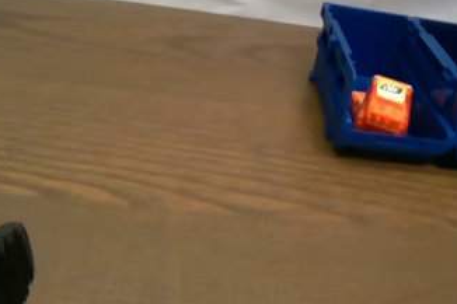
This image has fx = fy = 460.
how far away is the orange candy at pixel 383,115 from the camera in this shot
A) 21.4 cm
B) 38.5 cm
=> B) 38.5 cm
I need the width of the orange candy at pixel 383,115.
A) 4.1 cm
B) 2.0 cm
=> A) 4.1 cm
